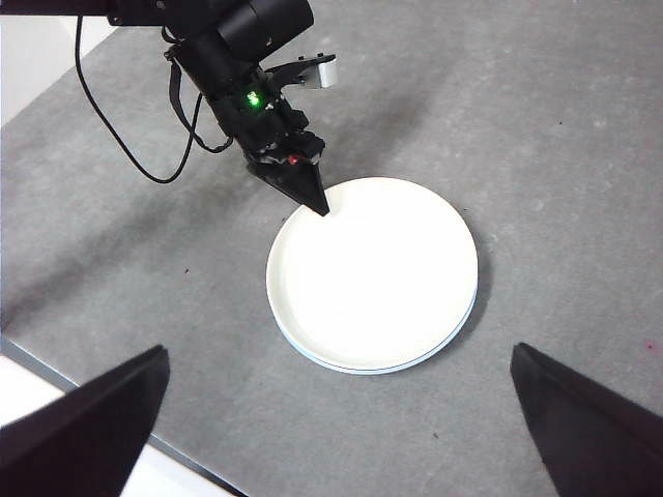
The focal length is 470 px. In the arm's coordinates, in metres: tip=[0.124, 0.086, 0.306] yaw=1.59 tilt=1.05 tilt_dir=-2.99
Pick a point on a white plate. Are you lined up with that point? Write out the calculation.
White plate: at (374, 275)
Going straight down, the gripper lands: below the picture
Gap right in the picture ≈ -0.028 m
Gap up in the picture ≈ 0.214 m
Picture right, in the arm's axes = (cos(yaw), sin(yaw)) = (cos(1.59), sin(1.59)) = (-0.019, 1.000)
Picture up, in the arm's axes = (-sin(yaw), cos(yaw)) = (-1.000, -0.019)
Move = gap right · picture right + gap up · picture up = -0.028 · (-0.019, 1.000) + 0.214 · (-1.000, -0.019) = (-0.213, -0.032) m
Target = tip + move = (0.124, 0.086) + (-0.213, -0.032) = (-0.089, 0.054) m
Length of the move = √((-0.213)² + (-0.032)²) = 0.215 m
Lined up (within 0.02 m)? 0.215 ≥ 0.02, so no
